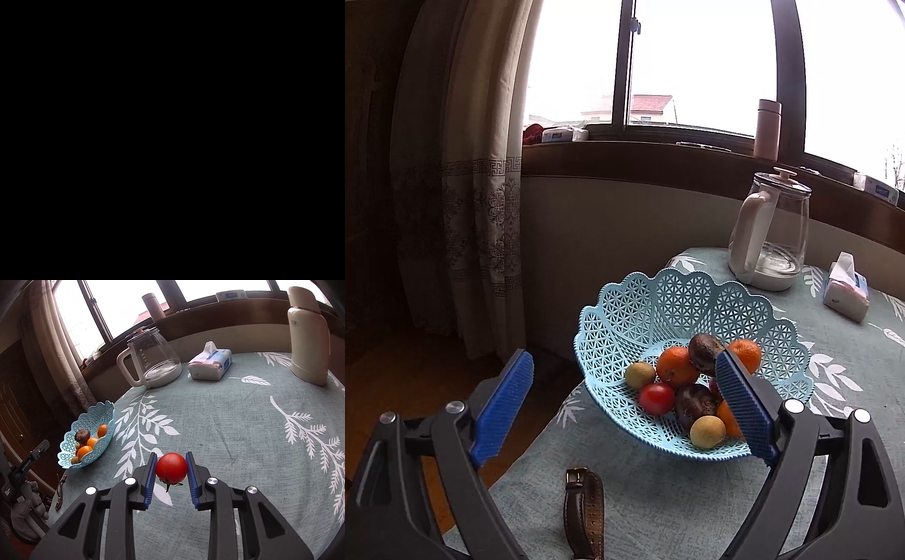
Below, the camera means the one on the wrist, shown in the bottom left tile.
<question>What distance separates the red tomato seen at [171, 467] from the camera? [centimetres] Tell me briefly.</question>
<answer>10.1 centimeters, roughly.</answer>
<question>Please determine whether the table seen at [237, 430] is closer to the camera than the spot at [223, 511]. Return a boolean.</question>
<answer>False</answer>
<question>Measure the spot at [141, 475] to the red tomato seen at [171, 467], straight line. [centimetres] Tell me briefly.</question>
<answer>Somewhere around 2.5 centimeters.</answer>
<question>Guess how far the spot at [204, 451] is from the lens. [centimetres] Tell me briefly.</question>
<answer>About 18.8 centimeters.</answer>
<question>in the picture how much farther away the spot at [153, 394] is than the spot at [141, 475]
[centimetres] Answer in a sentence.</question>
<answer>The spot at [153, 394] sits 29.8 centimeters further back.</answer>
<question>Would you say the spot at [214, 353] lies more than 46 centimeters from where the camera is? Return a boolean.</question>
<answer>False</answer>
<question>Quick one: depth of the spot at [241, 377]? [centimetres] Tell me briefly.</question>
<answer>Maybe 28.2 centimeters.</answer>
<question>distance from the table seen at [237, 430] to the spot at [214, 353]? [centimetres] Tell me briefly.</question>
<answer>Close to 25.5 centimeters.</answer>
